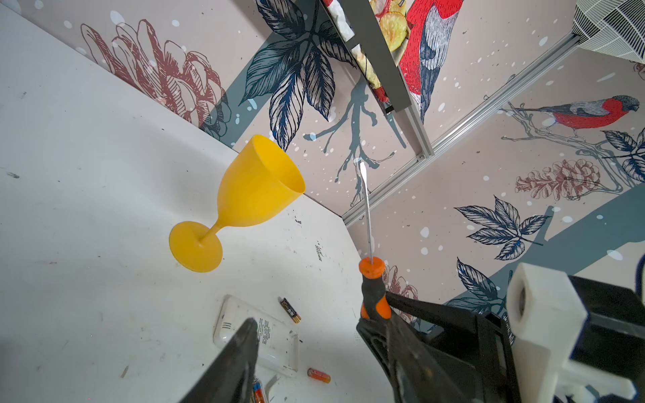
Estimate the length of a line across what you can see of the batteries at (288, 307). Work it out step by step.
Actual span ≈ 4.9 cm
Edges: (280, 297), (299, 322)
Span in the image = √((299 − 280)² + (322 − 297)²) = 31 px
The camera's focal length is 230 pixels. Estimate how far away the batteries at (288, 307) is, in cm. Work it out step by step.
Depth = focal length × actual span / span in the image = 230 × 4.9 / 31 = 36.4 cm
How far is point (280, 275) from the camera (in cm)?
41.5
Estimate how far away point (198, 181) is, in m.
0.391
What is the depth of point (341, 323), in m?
0.480
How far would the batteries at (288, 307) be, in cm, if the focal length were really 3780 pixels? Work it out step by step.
Depth = focal length × actual span / span in the image = 3780 × 4.9 / 31 = 597.5 cm
